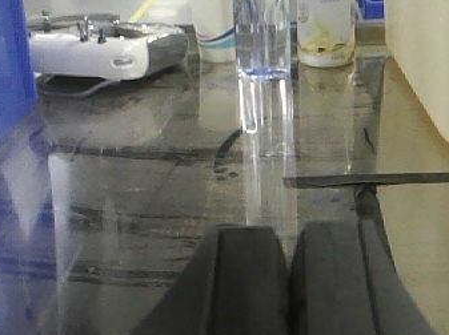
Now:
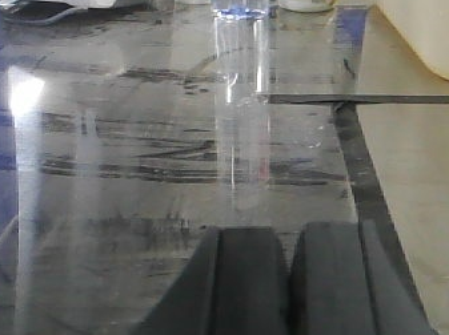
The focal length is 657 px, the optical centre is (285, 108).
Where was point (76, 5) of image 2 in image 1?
[110, 79]
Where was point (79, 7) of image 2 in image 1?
[112, 80]
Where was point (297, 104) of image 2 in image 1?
[321, 188]
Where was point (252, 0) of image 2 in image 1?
[274, 61]
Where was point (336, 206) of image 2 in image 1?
hidden
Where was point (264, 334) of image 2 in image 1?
on the gripper
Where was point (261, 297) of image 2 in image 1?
on the gripper
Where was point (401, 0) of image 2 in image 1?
[418, 66]
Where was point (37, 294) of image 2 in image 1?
out of view
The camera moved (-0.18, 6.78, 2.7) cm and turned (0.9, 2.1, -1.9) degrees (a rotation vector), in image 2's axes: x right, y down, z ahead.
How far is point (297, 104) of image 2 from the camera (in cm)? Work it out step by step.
Same point in image 1: (321, 188)
Lens distortion: small
Corrected for the turn = (321, 188) rotated by (-0.9, -2.1, 1.9) degrees = (294, 199)
Disparity in y = 199 − 104 = 95 px
Pixels from centre = 199 − 108 = 91 px
Depth = (focal length × move down − pixels from centre × move ahead) ÷ disparity = (657 × 6.78 − 91 × 2.7) ÷ 95 = (4454.46 − 245.7) ÷ 95 = 4208.76 ÷ 95 = 44.3 cm
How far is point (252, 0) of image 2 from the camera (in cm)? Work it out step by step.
Same point in image 1: (274, 61)
Lens distortion: small
Corrected for the turn = (274, 61) rotated by (-0.9, -2.1, 1.9) degrees = (251, 71)
Disparity in y = 71 − 0 = 71 px
Pixels from centre = 71 − 108 = -37 px
Depth = (focal length × move down − pixels from centre × move ahead) ÷ disparity = (657 × 6.78 − (-37) × 2.7) ÷ 71 = (4454.46 − (-99.9)) ÷ 71 = 4554.36 ÷ 71 = 64.1 cm
